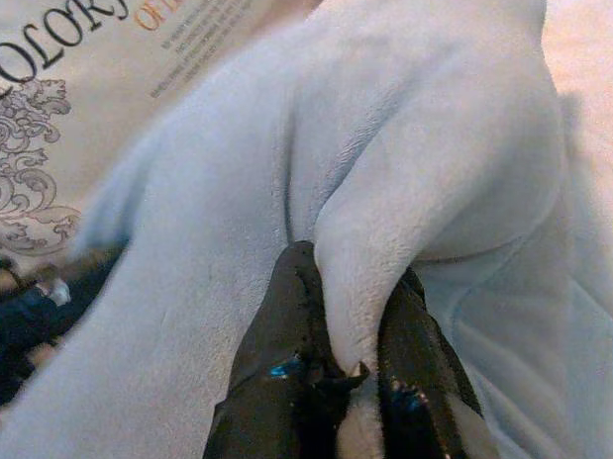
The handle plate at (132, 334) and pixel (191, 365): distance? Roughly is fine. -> The camera can't see the handle plate from here.
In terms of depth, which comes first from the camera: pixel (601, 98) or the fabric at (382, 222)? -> Closer: the fabric at (382, 222)
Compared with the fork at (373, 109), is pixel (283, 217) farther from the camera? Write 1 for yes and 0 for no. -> I can't spot any fork.
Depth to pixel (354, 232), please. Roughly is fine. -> Approximately 0.07 metres.
